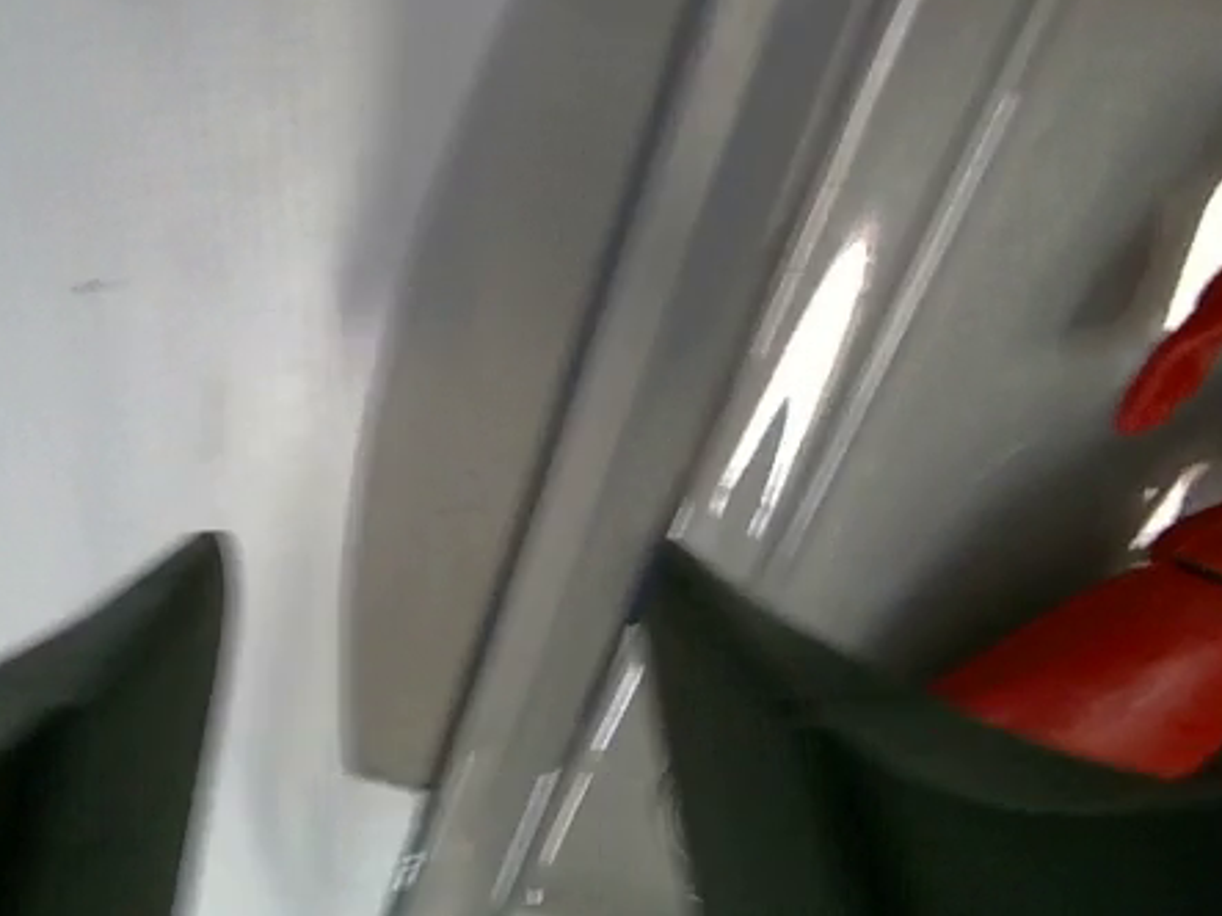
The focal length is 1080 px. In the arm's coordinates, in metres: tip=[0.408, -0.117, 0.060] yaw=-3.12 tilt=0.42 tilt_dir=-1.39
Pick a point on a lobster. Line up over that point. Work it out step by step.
Lobster: pixel (1115, 652)
Going straight down, the gripper lands at: (466, 413)
Offset right in the picture ~ 0.108 m
Offset up in the picture ~ -0.024 m
Picture right, in the arm's axes = (cos(yaw), sin(yaw)) = (cos(-3.12), sin(-3.12)) = (-1.000, -0.022)
Picture up, in the arm's axes = (-sin(yaw), cos(yaw)) = (0.022, -1.000)
Move = offset right * picture right + offset up * picture up = 0.108 * (-1.000, -0.022) + (-0.024) * (0.022, -1.000) = (-0.109, 0.022) m
Goal = tip + move = (0.408, -0.117) + (-0.109, 0.022) = (0.299, -0.095) m
Length of the move = sqrt((-0.109)**2 + 0.022**2) = 0.111 m
Lined up to begin with (within 0.02 m)? 0.111 >= 0.02, so no
